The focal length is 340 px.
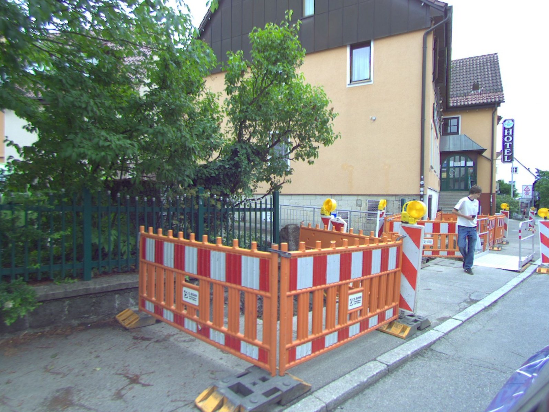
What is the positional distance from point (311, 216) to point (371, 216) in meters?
2.10

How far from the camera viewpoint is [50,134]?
3789 mm

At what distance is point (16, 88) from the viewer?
10.4 feet

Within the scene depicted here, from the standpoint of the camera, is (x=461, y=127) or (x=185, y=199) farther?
(x=461, y=127)

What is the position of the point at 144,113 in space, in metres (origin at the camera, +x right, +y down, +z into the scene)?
(-1.76, -1.20, 4.50)

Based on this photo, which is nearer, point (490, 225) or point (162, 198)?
point (162, 198)

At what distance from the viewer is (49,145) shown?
3.80 meters

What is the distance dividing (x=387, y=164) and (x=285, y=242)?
22.2 feet

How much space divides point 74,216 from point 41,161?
90 centimetres

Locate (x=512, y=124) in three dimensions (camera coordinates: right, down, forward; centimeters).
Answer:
(1446, -480, 2164)

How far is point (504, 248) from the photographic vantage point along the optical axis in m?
11.8

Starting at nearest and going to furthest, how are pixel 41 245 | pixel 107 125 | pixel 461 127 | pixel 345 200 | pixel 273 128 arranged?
pixel 41 245 → pixel 107 125 → pixel 273 128 → pixel 345 200 → pixel 461 127

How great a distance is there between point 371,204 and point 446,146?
39.4ft

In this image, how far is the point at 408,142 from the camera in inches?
445

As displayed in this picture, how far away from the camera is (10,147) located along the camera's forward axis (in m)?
4.88

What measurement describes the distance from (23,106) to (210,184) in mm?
3139

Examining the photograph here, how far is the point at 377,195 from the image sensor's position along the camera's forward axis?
11.8 meters

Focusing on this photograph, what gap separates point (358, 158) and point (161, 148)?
29.2 feet

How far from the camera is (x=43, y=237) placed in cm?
377

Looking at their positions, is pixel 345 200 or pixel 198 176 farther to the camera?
pixel 345 200

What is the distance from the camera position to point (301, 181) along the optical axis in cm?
1300

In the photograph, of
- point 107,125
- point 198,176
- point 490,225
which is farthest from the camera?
point 490,225

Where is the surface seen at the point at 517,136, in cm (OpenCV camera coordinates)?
(1479, -405, 2163)
